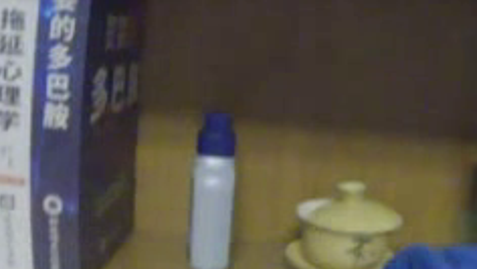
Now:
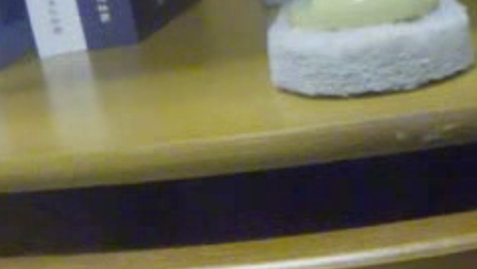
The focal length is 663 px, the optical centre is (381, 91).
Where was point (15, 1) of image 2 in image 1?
out of view
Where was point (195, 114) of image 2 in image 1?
out of view
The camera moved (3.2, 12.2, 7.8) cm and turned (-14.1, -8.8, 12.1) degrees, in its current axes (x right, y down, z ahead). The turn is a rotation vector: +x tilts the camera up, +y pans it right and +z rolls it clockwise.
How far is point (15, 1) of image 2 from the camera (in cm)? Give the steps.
Match in image 1: out of view, so can't triangulate
Depth by eye ≈ 38.4 cm
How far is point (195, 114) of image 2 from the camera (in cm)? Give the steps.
Match in image 1: out of view, so can't triangulate
Depth by eye ≈ 22.9 cm
